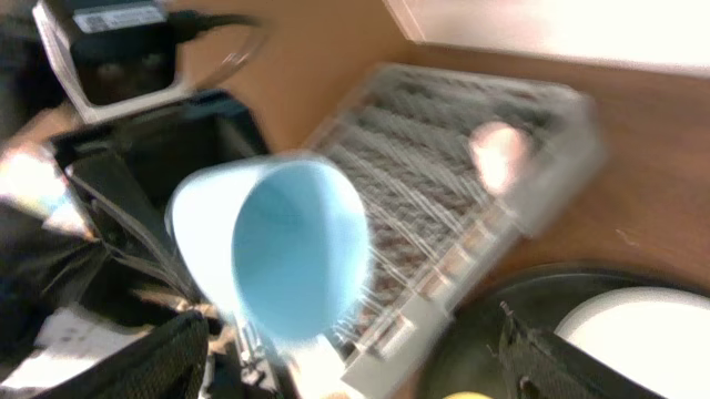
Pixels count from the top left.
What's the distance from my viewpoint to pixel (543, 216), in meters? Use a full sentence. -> Measured from the camera, pixel (543, 216) is 0.487m away.
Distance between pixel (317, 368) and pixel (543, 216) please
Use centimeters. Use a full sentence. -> Going straight from pixel (317, 368) to pixel (543, 216) covers 41.0cm.
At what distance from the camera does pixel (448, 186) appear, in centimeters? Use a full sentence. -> Measured from the camera, pixel (448, 186) is 59.7cm away.
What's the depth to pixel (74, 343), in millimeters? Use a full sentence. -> The camera sees pixel (74, 343) at a depth of 365mm.
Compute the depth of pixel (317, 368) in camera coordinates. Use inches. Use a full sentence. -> The estimated depth of pixel (317, 368) from the camera is 22.7in.
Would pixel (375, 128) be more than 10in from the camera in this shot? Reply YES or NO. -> YES.
